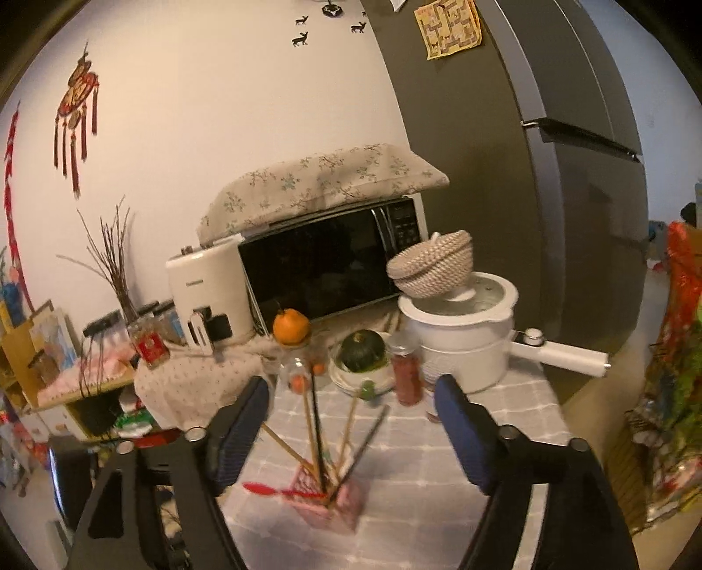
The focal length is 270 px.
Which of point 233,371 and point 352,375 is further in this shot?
point 233,371

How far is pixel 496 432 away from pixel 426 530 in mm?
331

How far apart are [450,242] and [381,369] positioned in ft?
0.895

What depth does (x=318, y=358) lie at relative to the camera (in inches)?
24.89

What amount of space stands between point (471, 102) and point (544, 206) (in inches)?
12.63

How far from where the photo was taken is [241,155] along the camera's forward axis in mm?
760

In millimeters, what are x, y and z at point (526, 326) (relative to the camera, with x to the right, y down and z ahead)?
(449, 47, 597)

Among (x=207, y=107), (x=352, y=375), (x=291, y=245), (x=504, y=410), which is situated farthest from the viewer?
(x=207, y=107)

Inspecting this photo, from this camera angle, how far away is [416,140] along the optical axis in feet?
2.642

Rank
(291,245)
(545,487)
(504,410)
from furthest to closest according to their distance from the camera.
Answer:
(291,245)
(504,410)
(545,487)

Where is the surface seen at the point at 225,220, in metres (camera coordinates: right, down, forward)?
(-0.269, -0.186, 0.505)

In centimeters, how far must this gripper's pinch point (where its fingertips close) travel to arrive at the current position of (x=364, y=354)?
42.6

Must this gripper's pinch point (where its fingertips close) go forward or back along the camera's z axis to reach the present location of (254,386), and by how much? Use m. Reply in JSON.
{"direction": "back", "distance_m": 0.031}

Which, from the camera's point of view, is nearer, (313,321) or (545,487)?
(545,487)

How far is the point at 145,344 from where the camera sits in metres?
0.639

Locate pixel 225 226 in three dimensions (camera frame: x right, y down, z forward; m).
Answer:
(-0.268, -0.174, 0.506)

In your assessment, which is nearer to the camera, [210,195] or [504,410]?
[504,410]

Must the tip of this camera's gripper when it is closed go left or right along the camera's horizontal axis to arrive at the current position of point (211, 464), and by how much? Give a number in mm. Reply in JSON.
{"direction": "left", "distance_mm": 43}

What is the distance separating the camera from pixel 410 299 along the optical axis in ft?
1.722

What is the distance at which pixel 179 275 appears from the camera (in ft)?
1.997

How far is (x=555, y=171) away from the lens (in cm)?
36.0

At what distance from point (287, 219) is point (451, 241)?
0.366m

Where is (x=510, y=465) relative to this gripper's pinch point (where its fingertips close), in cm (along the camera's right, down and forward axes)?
(4.3, 0.7, -7.3)

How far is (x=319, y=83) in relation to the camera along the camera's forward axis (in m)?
0.719

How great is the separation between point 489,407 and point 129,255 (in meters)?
1.217

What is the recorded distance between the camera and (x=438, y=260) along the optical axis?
0.435 m

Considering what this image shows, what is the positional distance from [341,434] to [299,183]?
0.523m
